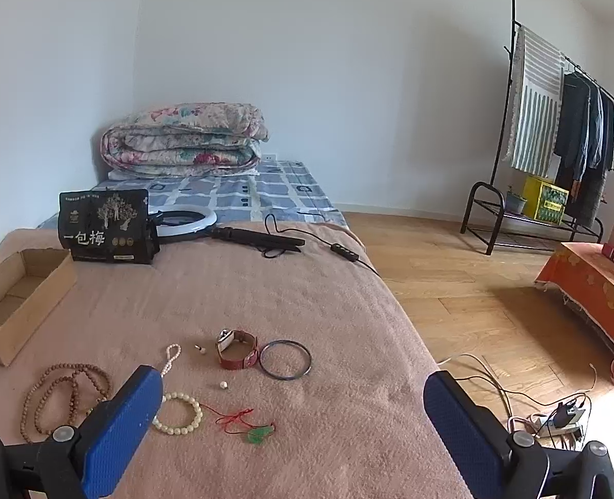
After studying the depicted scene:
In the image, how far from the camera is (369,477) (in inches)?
10.05

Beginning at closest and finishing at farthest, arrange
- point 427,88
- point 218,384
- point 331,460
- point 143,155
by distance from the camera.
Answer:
point 331,460 → point 218,384 → point 143,155 → point 427,88

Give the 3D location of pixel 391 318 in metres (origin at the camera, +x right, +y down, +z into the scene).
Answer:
(0.145, 0.115, 0.516)

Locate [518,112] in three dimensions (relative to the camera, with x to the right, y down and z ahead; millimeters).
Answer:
(1272, -847, 1458)

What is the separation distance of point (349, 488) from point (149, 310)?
1.281ft

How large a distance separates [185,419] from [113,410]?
27.4cm

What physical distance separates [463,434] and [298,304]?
451 millimetres

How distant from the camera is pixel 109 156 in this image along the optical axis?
1.147m

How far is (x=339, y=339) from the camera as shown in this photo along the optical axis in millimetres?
452

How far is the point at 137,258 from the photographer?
1.894 feet

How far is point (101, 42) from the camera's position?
98.0 cm

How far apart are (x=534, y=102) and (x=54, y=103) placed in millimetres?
2424

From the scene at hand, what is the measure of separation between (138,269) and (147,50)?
1.562 metres

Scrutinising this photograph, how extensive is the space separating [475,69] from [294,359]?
2.236 metres

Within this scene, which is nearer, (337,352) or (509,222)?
(337,352)

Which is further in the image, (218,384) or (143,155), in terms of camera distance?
(143,155)

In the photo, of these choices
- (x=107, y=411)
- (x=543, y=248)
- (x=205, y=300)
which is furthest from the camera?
(x=543, y=248)

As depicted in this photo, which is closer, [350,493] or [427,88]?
[350,493]

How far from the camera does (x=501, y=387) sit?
765 mm

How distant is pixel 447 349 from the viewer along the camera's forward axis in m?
0.925

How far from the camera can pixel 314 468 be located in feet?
0.858

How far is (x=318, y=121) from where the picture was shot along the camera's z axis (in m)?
1.765

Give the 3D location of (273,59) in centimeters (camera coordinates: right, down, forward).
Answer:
(-17.2, -108.6, 155.7)
